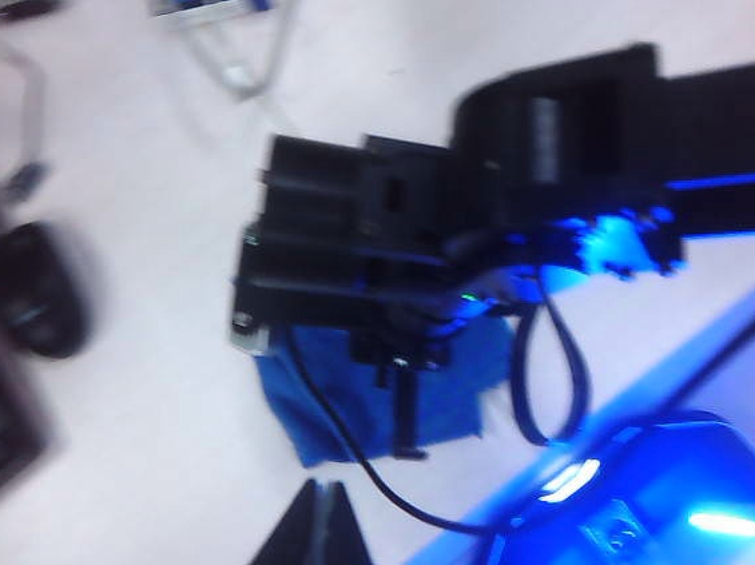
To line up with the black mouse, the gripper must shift left.
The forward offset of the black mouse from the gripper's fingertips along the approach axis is 294 mm.
